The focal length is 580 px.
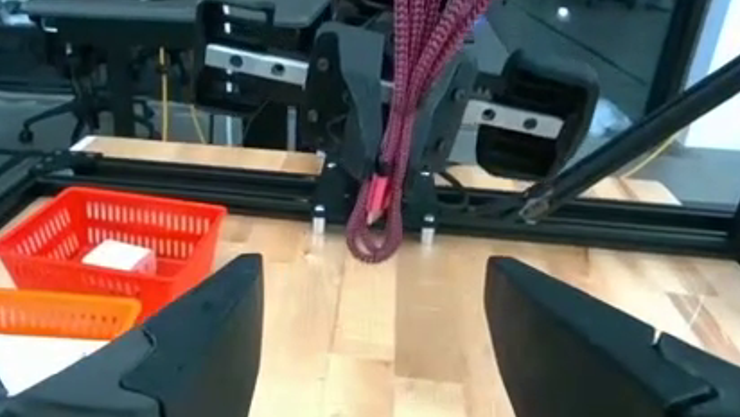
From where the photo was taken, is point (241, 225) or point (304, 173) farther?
point (304, 173)

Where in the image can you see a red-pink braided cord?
(437, 18)

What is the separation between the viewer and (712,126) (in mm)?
3093

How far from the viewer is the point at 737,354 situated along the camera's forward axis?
0.47 metres

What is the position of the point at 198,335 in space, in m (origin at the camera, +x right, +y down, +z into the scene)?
(-0.022, 0.016, 0.071)

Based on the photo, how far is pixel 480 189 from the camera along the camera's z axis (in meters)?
0.65

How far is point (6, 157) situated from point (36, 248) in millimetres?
2611

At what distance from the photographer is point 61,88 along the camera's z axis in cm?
325.0

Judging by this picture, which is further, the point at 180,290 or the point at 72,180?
the point at 72,180

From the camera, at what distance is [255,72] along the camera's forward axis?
0.27 meters

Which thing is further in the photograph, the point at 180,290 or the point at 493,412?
the point at 180,290

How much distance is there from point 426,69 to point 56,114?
3.35 meters

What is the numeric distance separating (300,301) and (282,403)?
11.0 centimetres

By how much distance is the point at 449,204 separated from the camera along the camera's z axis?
62.3cm

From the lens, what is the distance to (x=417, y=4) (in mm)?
170

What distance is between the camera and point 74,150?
27.65 inches

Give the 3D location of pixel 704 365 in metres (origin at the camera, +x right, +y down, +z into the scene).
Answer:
(0.038, 0.018, 0.070)

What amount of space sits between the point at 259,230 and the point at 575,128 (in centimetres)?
36.4
